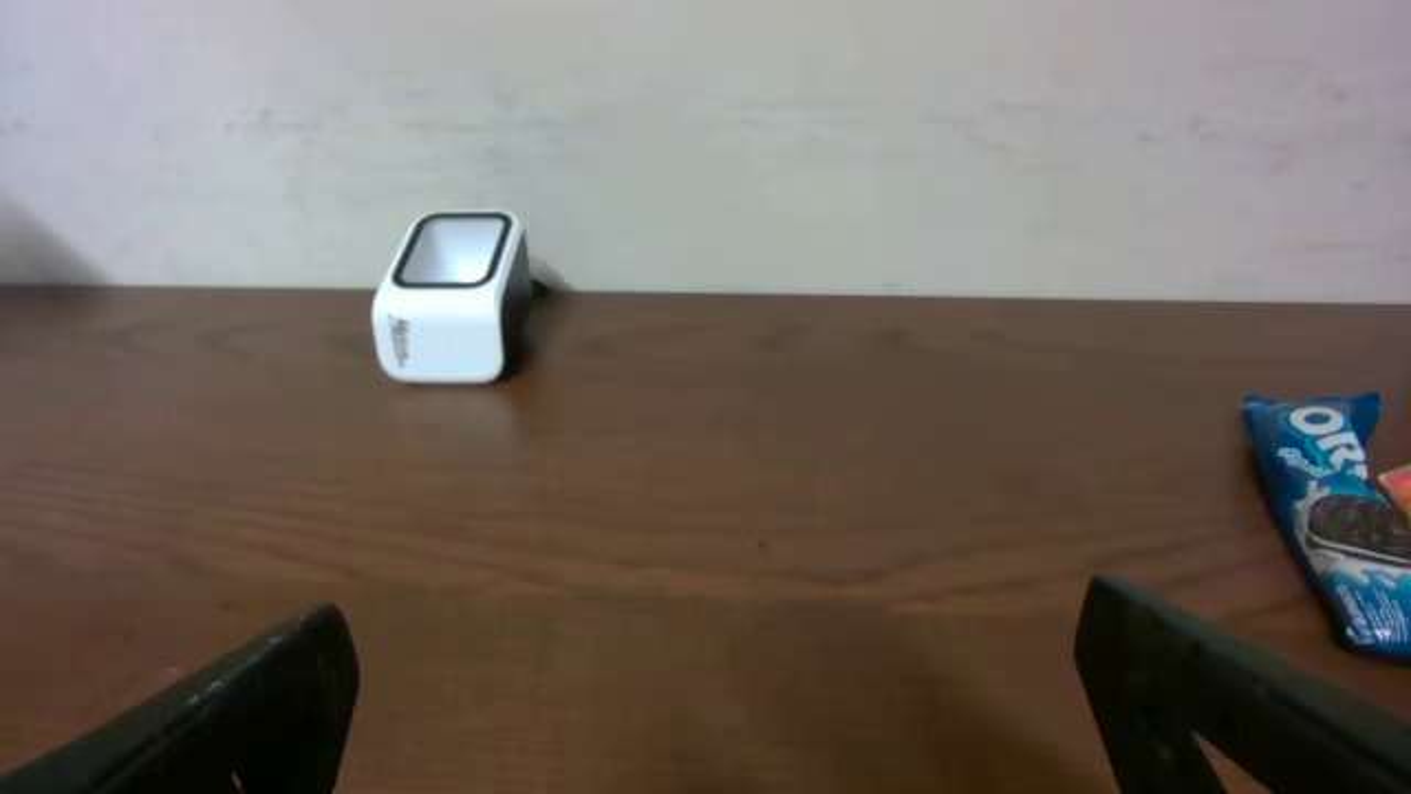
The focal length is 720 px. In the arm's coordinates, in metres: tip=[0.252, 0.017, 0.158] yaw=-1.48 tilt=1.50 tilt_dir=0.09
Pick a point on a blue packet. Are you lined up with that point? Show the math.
Blue packet: pixel (1345, 528)
Going straight down, the gripper lands: below the image
Offset right in the image ≈ 0.282 m
Offset up in the image ≈ 0.181 m
Image right, in the arm's axes = (cos(yaw), sin(yaw)) = (cos(-1.48), sin(-1.48)) = (0.091, -0.996)
Image up, in the arm's axes = (-sin(yaw), cos(yaw)) = (0.996, 0.091)
Move = offset right × image right + offset up × image up = 0.282 × (0.091, -0.996) + 0.181 × (0.996, 0.091) = (0.206, -0.264) m
Goal = tip + move = (0.252, 0.017) + (0.206, -0.264) = (0.458, -0.247) m
Length of the move = √(0.206² + (-0.264)²) = 0.335 m
Lined up (within 0.02 m)? 0.335 ≥ 0.02, so no
